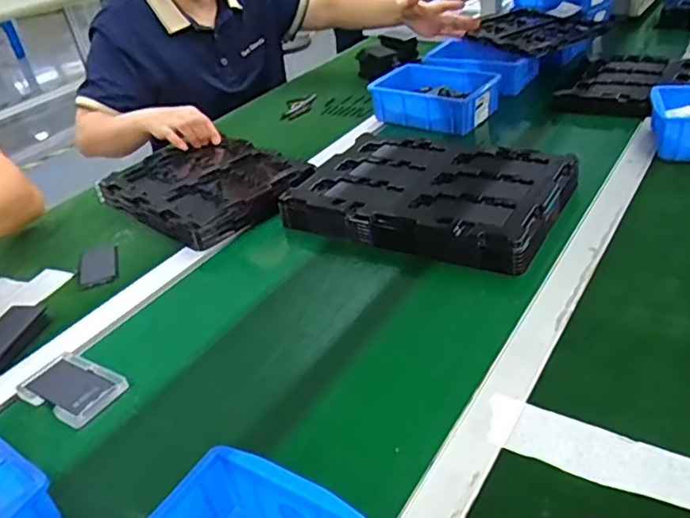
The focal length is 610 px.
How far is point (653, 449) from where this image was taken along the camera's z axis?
46.9 cm

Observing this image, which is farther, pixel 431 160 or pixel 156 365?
pixel 431 160

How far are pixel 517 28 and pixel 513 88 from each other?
1.193 feet

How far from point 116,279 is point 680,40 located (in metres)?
2.271

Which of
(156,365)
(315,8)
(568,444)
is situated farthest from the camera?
(315,8)

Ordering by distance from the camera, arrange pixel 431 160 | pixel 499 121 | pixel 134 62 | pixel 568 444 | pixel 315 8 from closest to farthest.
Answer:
pixel 568 444
pixel 431 160
pixel 499 121
pixel 134 62
pixel 315 8

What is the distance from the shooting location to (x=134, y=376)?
2.058 feet

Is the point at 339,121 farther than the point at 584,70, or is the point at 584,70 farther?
the point at 584,70

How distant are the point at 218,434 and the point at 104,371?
0.503 feet

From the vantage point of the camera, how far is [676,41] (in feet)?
7.224

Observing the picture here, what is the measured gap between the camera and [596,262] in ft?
2.255

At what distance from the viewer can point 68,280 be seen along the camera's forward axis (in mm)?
795

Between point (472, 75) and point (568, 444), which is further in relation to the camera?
point (472, 75)

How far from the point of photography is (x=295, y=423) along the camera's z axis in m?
0.582

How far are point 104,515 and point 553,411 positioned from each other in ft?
1.217

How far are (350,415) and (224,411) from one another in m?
0.120

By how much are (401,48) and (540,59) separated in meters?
0.359

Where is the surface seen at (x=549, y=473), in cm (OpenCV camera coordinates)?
(15.7, 16.5, 46.2)

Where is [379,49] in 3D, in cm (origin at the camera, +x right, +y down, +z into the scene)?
(8.0, -47.2, 138.1)

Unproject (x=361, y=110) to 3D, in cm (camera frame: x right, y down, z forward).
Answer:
(3.4, -29.9, 123.3)

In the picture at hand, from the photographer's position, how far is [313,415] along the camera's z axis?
589 mm

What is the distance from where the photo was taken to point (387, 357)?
649mm

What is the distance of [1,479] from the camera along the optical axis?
0.533 m
